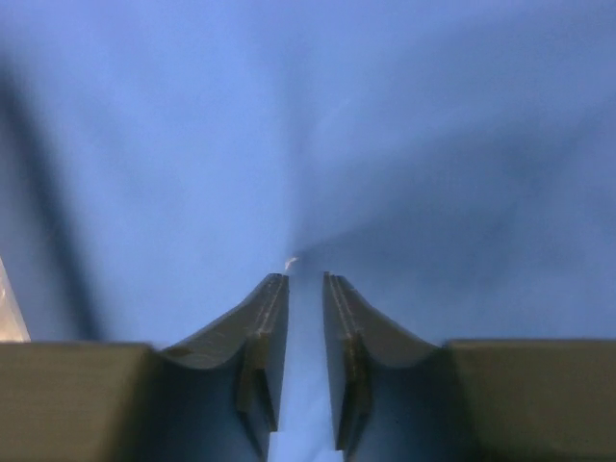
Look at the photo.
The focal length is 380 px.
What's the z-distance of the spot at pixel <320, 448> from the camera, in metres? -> It's roughly 0.191 metres from the lens.
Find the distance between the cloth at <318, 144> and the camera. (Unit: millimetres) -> I'd say 154 millimetres.
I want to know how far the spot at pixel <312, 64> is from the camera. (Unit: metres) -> Around 0.146 metres.
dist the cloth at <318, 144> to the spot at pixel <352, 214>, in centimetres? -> The distance is about 3.2 centimetres.
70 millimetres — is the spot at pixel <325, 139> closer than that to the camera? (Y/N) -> N
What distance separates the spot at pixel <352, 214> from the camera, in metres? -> Approximately 0.158 metres.
